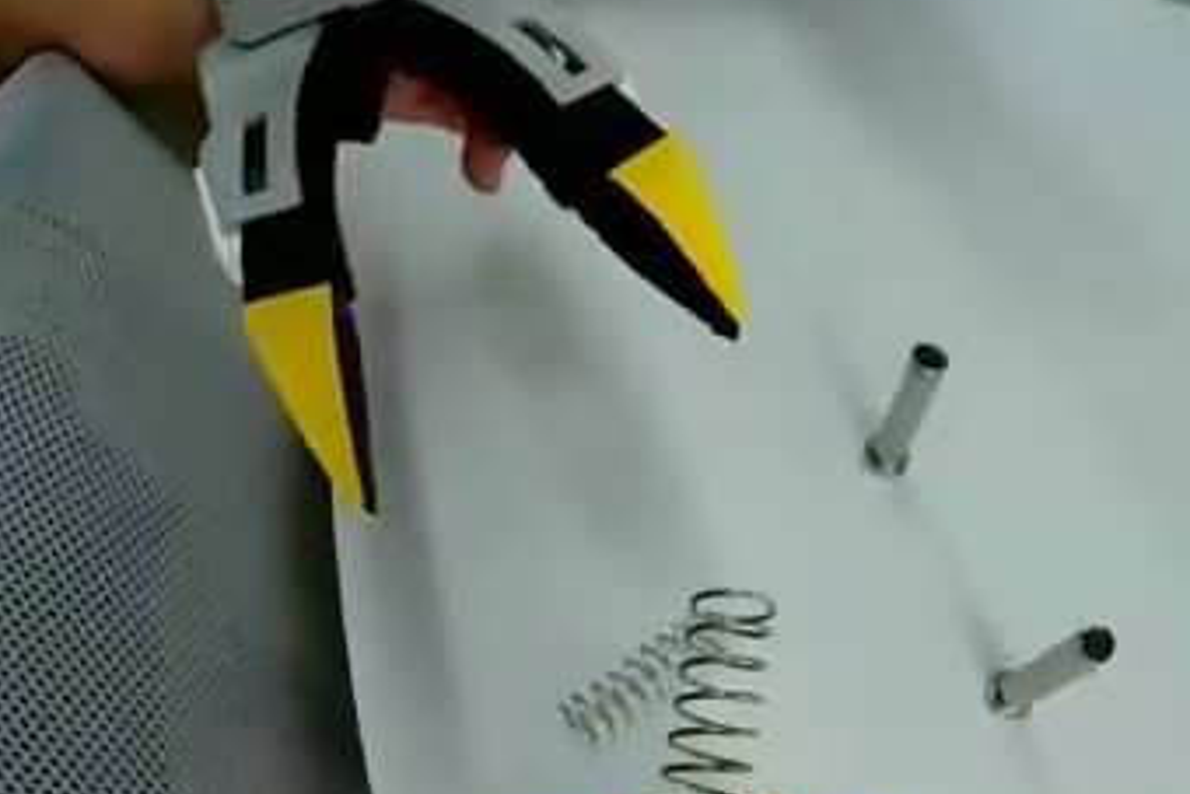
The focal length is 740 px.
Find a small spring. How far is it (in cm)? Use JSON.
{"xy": [614, 704], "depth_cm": 21.3}
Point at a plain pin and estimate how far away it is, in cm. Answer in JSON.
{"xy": [925, 372], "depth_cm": 20.2}
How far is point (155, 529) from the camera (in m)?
0.20
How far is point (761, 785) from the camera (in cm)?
20.1
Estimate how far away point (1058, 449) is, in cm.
25.8
